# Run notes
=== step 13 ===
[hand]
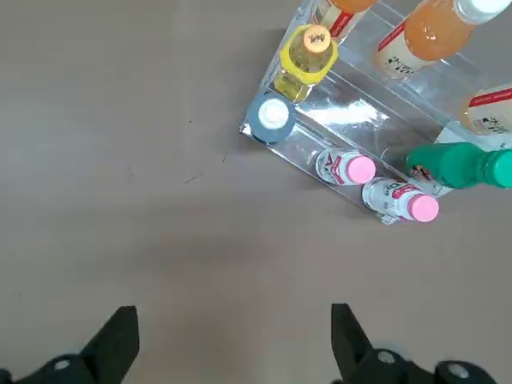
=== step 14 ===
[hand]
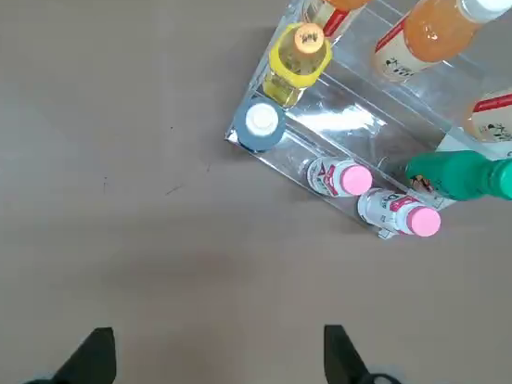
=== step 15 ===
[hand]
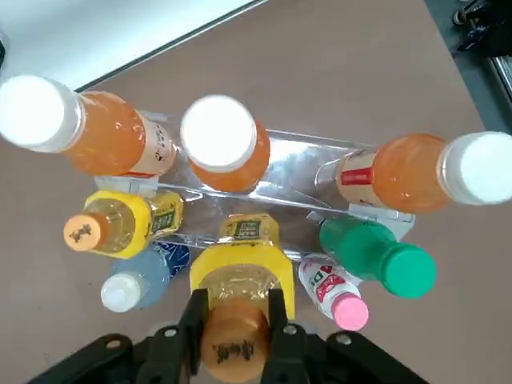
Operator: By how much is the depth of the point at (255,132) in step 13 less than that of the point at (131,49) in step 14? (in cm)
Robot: 15 centimeters.
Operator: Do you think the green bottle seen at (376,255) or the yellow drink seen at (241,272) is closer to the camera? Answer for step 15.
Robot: The yellow drink.
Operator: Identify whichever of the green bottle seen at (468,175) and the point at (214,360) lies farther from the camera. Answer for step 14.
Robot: The point at (214,360).
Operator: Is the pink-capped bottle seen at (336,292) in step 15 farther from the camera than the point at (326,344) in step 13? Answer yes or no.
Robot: No.
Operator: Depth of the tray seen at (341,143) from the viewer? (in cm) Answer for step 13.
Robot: 59 centimeters.
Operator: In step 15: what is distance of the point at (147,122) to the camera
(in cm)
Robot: 26 centimeters.
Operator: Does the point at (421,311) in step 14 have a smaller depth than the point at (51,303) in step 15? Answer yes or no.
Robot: No.
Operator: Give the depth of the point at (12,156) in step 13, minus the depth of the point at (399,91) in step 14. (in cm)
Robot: 19 centimeters.
